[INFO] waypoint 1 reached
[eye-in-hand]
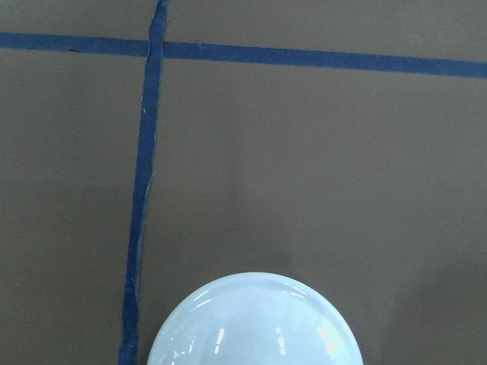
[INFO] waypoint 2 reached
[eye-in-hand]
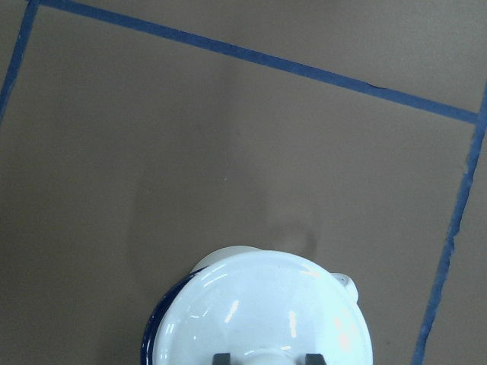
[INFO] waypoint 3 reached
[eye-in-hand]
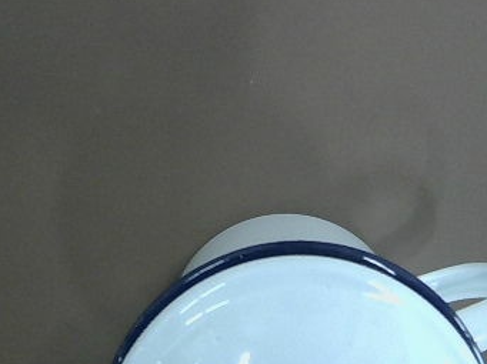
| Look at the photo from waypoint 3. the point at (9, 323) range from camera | 11.4 inches |
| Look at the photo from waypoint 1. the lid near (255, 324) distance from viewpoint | 7.3 inches |
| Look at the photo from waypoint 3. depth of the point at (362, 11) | 10.8 inches |
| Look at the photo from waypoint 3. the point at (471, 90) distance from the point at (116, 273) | 6.6 inches |
